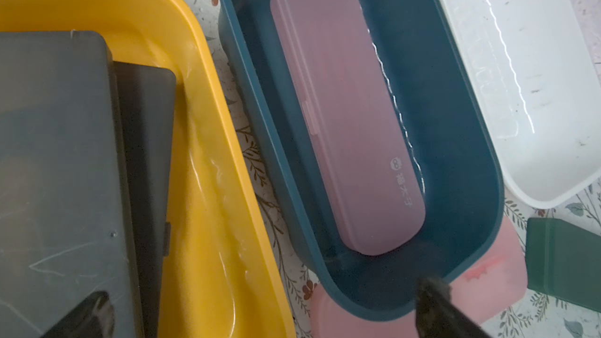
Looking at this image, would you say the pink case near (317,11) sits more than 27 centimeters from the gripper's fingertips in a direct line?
no
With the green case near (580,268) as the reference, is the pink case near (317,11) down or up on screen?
up
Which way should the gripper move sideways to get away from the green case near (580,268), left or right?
left
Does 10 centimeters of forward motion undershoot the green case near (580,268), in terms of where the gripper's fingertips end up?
yes
